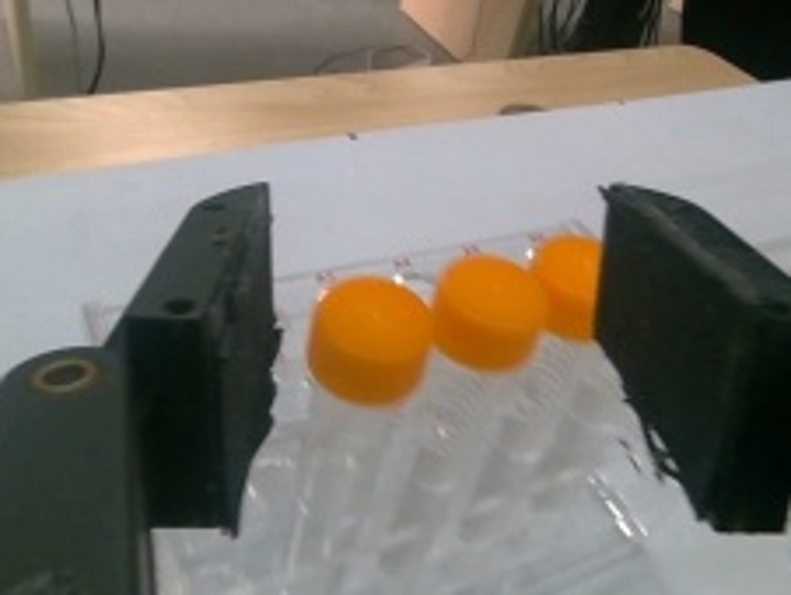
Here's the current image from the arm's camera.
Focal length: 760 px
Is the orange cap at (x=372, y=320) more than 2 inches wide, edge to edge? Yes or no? no
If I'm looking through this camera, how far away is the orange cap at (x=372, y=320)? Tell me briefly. It's roughly 5.0 inches from the lens.
